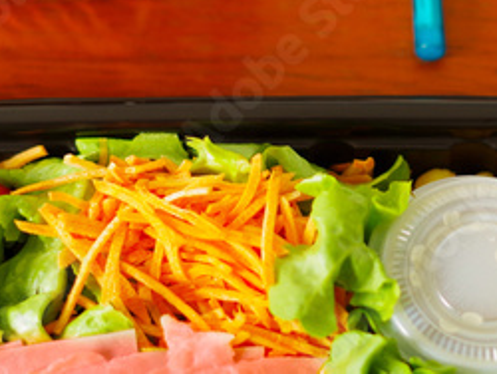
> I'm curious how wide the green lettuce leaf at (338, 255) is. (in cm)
4.6 cm.
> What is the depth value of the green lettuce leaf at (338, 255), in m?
0.433 m.
